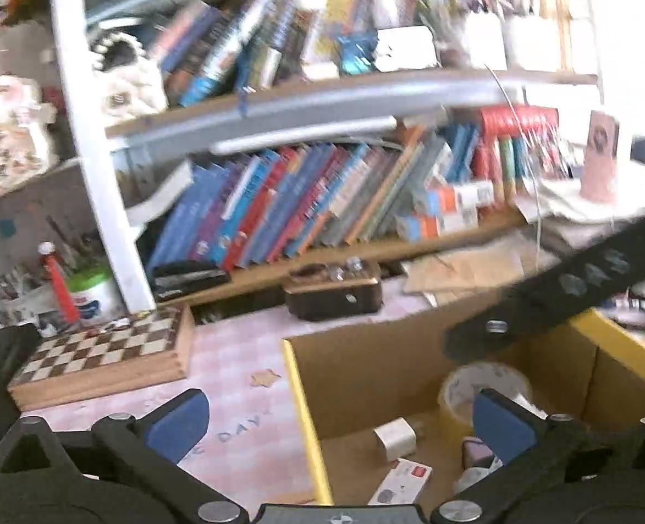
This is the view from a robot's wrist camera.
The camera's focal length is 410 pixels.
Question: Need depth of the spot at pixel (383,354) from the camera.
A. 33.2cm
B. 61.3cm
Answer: A. 33.2cm

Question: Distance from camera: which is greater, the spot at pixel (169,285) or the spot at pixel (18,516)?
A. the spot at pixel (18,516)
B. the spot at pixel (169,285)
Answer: B. the spot at pixel (169,285)

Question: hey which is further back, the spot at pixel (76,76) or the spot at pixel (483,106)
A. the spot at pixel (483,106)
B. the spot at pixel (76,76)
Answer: A. the spot at pixel (483,106)

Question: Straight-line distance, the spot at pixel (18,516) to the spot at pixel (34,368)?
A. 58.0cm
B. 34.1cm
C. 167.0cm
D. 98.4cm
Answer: A. 58.0cm

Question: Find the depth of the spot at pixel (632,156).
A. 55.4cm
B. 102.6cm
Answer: B. 102.6cm

